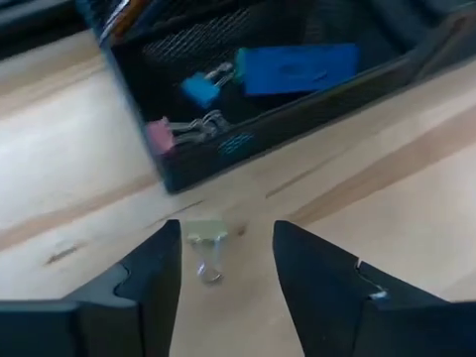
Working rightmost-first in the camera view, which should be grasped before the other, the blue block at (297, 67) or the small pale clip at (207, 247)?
the blue block
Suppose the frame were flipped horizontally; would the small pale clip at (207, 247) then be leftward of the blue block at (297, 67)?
no
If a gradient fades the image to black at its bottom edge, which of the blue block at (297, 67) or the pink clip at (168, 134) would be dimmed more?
the pink clip
